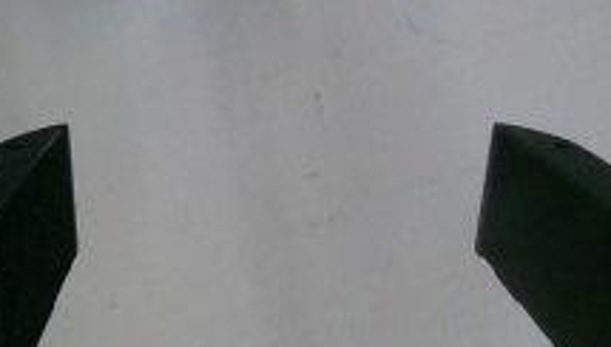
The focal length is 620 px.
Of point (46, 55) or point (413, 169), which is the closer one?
point (46, 55)

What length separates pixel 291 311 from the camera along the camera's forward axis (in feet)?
1.12

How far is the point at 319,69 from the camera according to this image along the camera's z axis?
13.81 inches

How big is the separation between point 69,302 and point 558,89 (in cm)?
30.1

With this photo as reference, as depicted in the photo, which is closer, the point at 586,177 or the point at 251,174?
the point at 586,177

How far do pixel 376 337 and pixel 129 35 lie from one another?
0.21 m

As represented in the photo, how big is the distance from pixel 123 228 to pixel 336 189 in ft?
0.39

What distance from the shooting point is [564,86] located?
1.251 feet

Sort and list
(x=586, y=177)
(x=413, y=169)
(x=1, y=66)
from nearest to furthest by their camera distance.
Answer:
(x=586, y=177) < (x=1, y=66) < (x=413, y=169)

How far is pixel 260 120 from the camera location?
1.124ft

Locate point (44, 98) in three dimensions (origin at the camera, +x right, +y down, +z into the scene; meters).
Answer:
(-0.142, -0.041, 0.318)

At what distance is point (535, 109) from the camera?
1.237ft

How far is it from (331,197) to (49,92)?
6.49 inches

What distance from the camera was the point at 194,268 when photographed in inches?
13.04

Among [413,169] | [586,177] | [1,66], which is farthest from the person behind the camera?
[413,169]

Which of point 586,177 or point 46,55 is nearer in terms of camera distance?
point 586,177

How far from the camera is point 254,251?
33.9 centimetres

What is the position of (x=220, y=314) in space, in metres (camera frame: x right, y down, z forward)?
(-0.047, 0.075, 0.333)

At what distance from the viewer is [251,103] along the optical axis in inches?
13.46

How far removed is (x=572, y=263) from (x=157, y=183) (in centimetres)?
26.8

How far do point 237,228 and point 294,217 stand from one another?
1.26 inches

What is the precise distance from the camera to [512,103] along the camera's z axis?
37.4 cm

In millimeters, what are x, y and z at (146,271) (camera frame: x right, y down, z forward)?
(-86, 52, 326)
